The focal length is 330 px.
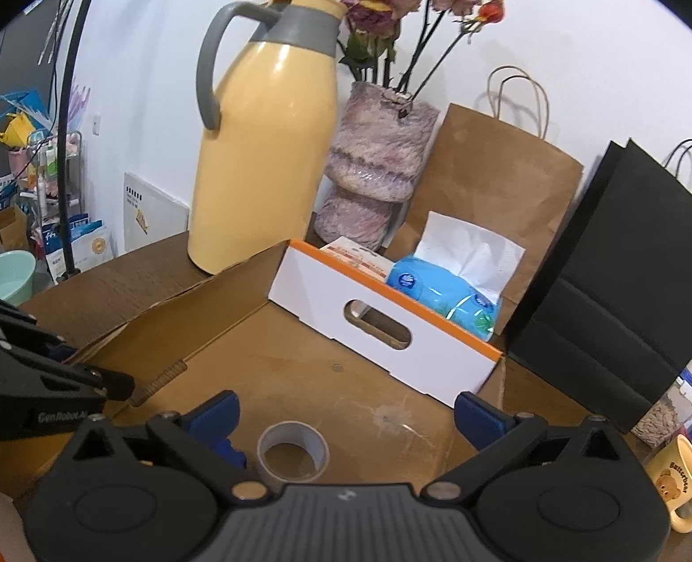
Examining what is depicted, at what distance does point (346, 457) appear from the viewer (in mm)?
214

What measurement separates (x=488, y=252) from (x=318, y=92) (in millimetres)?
259

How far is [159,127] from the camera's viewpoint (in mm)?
794

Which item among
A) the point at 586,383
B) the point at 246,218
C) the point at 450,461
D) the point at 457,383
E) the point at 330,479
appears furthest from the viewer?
the point at 586,383

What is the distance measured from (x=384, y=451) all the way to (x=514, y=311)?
0.309 m

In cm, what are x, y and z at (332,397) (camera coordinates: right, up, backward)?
(-1.1, -9.6, -26.0)

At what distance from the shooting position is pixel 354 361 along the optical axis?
0.991ft

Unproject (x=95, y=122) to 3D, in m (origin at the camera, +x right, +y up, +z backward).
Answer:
(-1.068, 0.722, -0.998)

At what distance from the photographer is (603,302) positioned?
1.038ft

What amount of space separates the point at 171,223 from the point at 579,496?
1.026 m

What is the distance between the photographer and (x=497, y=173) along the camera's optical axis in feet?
1.290

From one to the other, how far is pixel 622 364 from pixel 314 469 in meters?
0.407

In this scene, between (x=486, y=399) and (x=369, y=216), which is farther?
(x=369, y=216)

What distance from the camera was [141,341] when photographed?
18.7cm

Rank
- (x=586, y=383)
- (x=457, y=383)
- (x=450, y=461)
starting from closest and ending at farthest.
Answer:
(x=450, y=461)
(x=457, y=383)
(x=586, y=383)

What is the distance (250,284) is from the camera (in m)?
0.288

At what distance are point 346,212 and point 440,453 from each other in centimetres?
33.8

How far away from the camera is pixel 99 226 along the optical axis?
115.5 cm

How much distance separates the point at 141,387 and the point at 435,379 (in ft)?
0.812

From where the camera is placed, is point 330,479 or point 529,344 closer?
point 330,479

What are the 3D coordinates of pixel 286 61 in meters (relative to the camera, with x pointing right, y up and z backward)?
(-0.054, 0.203, -0.251)

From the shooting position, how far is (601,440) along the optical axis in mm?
63
